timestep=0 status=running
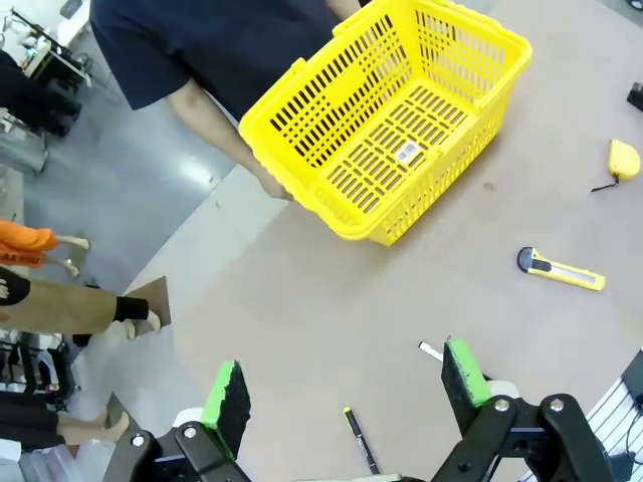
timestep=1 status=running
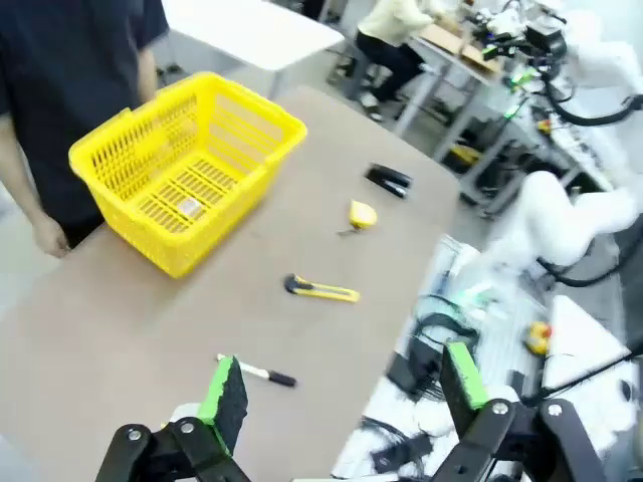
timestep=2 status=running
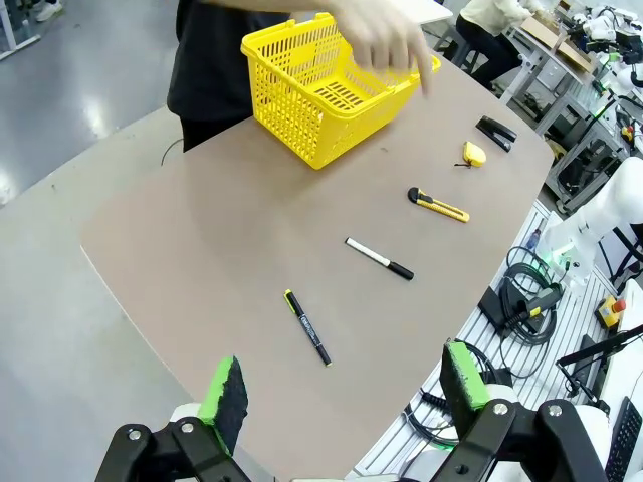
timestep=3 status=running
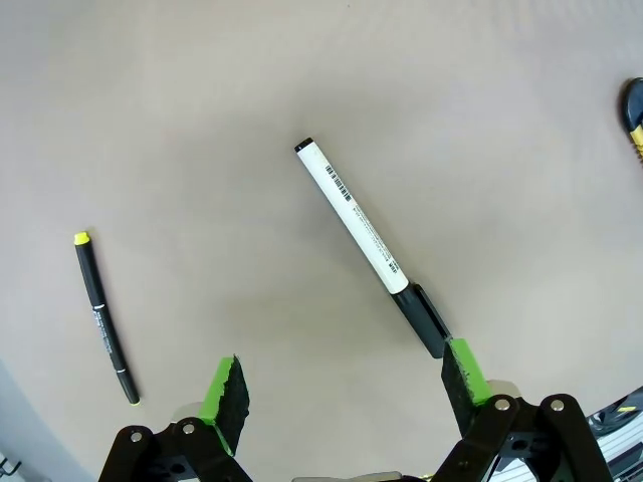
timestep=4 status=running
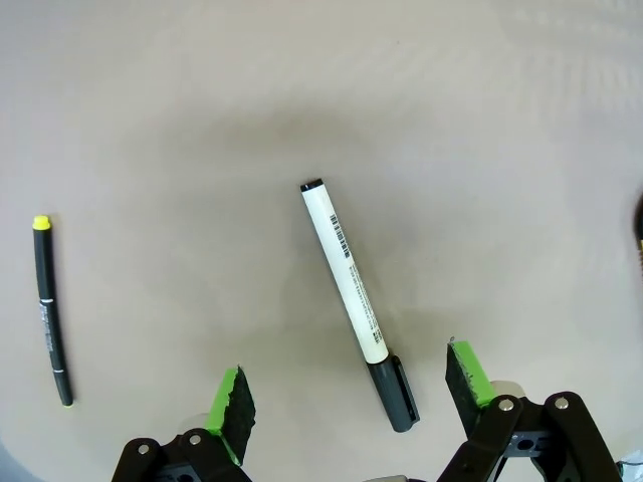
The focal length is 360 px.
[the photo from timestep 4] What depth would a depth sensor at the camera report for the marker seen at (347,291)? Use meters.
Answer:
approximately 0.16 m
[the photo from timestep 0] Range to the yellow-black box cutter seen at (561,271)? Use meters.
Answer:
approximately 0.44 m
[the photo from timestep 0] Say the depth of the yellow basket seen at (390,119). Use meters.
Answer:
approximately 0.62 m
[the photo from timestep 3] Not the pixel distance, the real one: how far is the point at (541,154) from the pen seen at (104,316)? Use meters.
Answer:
approximately 0.28 m
